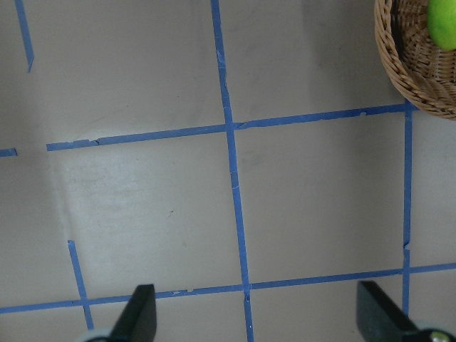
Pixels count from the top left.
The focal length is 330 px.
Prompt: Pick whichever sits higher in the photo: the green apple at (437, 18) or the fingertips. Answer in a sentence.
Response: The green apple at (437, 18) is higher in the photo.

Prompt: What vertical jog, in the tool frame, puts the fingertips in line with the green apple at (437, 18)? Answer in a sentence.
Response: In the gripper's frame, the vertical correction needed to align with the green apple at (437, 18) is 7.9 inches up.

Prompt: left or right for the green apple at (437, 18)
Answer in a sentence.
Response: Measured against the claw, the green apple at (437, 18) lies right.

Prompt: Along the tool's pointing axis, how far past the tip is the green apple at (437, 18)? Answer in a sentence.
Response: The along-axis distance from the fingertips to the green apple at (437, 18) works out to 8.4 inches.

